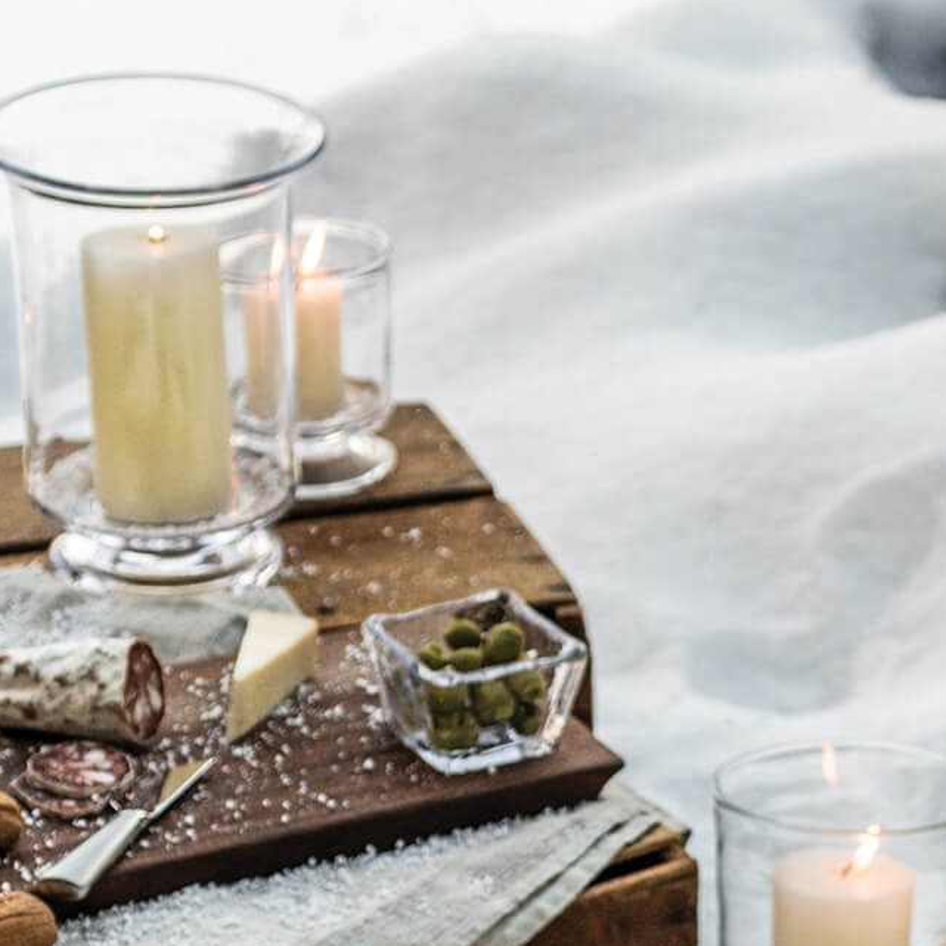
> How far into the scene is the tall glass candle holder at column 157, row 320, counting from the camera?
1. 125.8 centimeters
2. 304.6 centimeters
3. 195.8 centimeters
3.
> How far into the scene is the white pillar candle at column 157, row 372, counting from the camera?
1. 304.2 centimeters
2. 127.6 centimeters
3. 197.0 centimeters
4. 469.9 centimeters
3.
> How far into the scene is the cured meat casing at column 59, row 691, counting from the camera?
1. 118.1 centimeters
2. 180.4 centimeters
2.
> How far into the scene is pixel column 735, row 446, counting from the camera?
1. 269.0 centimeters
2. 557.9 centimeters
1.
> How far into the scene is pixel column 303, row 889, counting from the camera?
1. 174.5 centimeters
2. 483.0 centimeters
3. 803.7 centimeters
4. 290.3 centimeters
1.
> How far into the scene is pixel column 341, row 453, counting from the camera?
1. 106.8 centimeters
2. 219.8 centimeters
2.
